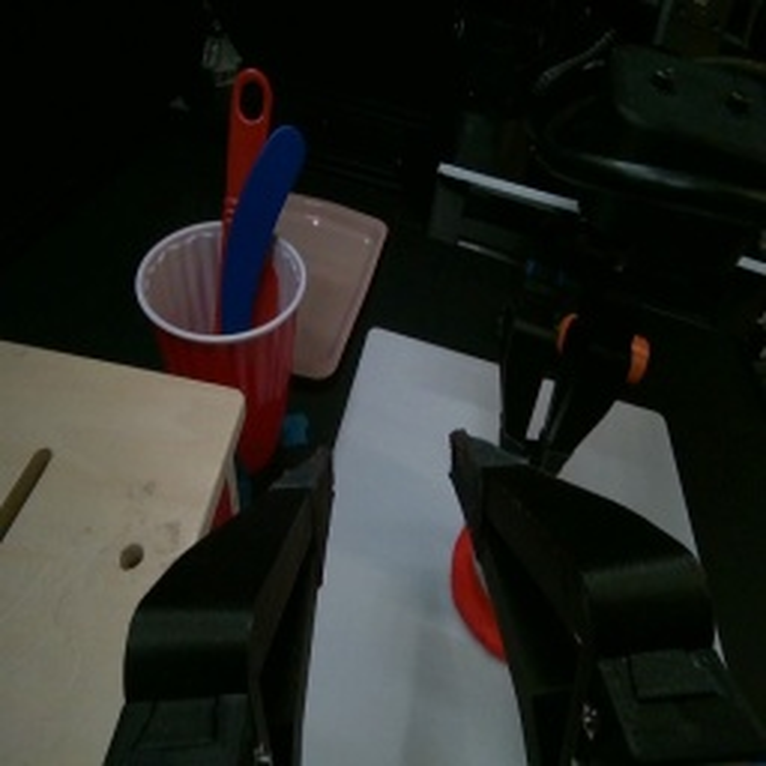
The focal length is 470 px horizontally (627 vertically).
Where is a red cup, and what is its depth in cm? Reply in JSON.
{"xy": [178, 282], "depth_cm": 28.9}
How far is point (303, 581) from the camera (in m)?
0.113
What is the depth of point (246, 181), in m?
0.285
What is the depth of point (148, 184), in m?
0.532
